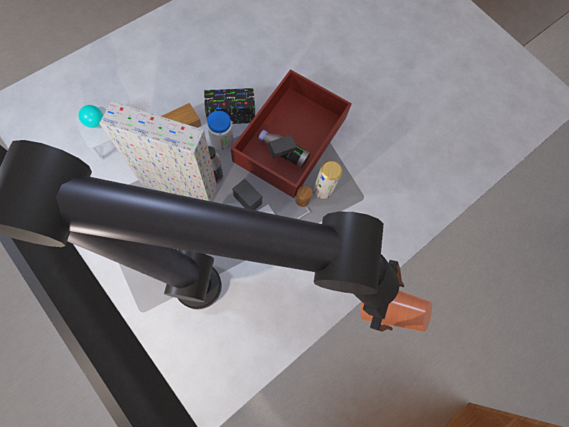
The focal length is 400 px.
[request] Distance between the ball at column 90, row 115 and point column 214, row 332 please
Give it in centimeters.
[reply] 60.4
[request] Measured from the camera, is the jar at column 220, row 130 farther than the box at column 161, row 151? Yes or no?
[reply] yes
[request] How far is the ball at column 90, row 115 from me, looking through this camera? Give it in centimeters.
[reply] 96.5
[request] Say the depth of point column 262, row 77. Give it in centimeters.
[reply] 119.3
